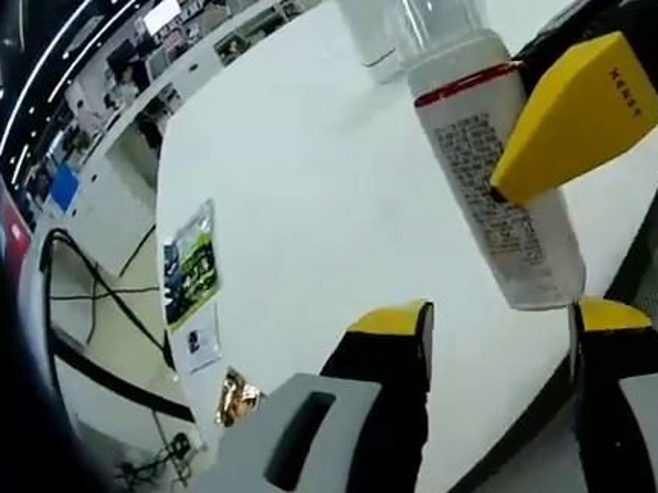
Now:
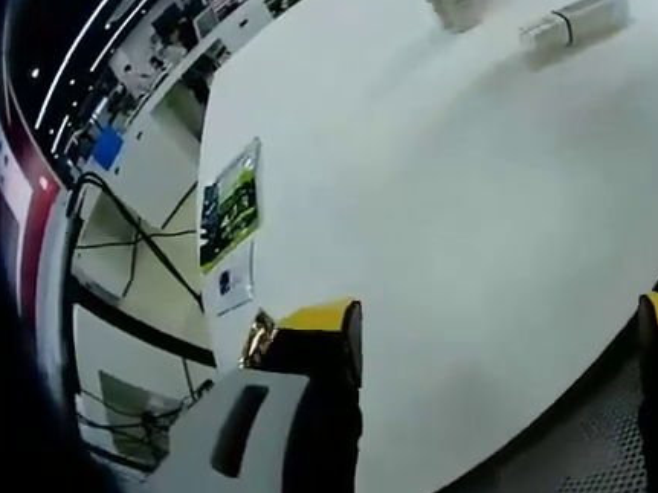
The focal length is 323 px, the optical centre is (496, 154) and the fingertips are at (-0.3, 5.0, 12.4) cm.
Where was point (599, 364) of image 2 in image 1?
[548, 388]
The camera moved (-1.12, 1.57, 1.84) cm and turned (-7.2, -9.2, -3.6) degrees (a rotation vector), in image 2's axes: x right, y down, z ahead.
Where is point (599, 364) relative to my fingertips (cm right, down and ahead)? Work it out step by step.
In image 1: (548, 388)
Lens distortion: too large to triangulate
Estimated depth ~ 13.0 cm
Right of the camera ~ 5.1 cm
Down from the camera ~ 10.4 cm
From the fingertips = (right, down, depth) - fingertips = (5.1, 10.4, 13.0) - (-0.3, 5.0, 12.4) = (5.4, 5.4, 0.6) cm
Would closing now pinch that exact spot? no
